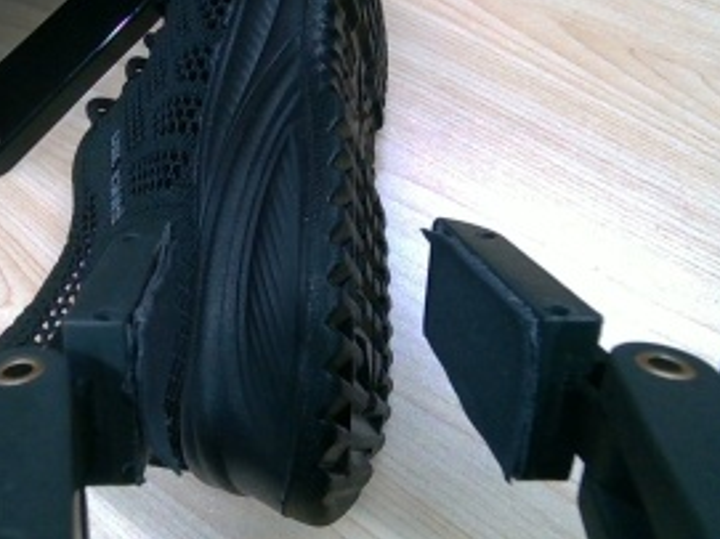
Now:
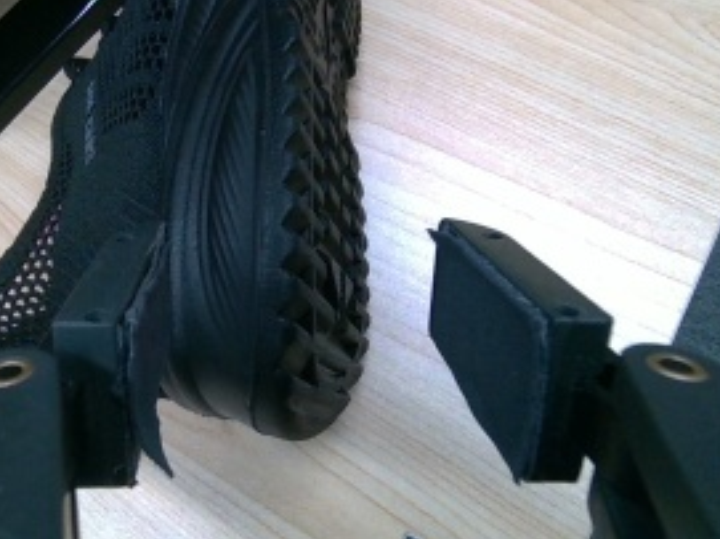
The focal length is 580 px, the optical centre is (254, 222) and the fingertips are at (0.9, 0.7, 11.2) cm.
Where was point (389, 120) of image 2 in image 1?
[414, 173]
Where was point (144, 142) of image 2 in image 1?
[177, 213]
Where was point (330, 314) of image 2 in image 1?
[363, 398]
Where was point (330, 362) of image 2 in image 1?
[360, 445]
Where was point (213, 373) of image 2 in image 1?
[246, 464]
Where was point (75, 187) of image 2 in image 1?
[100, 246]
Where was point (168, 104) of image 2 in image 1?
[204, 176]
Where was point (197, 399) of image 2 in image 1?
[225, 483]
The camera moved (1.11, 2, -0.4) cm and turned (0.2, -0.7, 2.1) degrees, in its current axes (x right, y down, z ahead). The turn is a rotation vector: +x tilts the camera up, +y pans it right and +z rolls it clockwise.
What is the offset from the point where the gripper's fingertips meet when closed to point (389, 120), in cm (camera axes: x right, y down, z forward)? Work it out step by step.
Match in image 1: (414, 173)
Lens distortion: small
Without the rotation = (414, 173) rotated by (-0.2, 0.7, -2.1) degrees = (420, 169)
Disparity in y = 169 - 120 = 49 px
Pixels from centre = 169 - 222 = -53 px
Depth = (focal length * move down - pixels from centre * move ahead) / disparity = (580 * 2 - (-53) * (-0.4)) / 49 = (1160 - 21.2) / 49 = 1138.8 / 49 = 23.2 cm
Right of the camera = (x - centre x) * depth / focal length = (389 - 254) * 23.2 / 580 = 5.4 cm
Down from the camera = (y - centre y) * depth / focal length = (120 - 222) * 23.2 / 580 = -4.1 cm
Offset = (right, down, depth) - fingertips = (5.4, -4.1, 23.2) - (0.9, 0.7, 11.2) = (4.5, -4.8, 12.0) cm
Between the fingers? no
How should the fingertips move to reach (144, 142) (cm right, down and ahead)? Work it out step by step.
Match in image 1: (177, 213)
Lens distortion: small
Without the rotation = (177, 213) rotated by (-0.2, 0.7, -2.1) degrees = (184, 218)
Disparity in y = 218 - 142 = 76 px
Pixels from centre = 218 - 222 = -4 px
Depth = (focal length * move down - pixels from centre * move ahead) / disparity = (580 * 2 - (-4) * (-0.4)) / 76 = (1160 - 1.6) / 76 = 1158.4 / 76 = 15.2 cm
Right of the camera = (x - centre x) * depth / focal length = (144 - 254) * 15.2 / 580 = -2.9 cm
Down from the camera = (y - centre y) * depth / focal length = (142 - 222) * 15.2 / 580 = -2.1 cm
Offset = (right, down, depth) - fingertips = (-2.9, -2.1, 15.2) - (0.9, 0.7, 11.2) = (-3.8, -2.8, 4.0) cm
Between the fingers? no
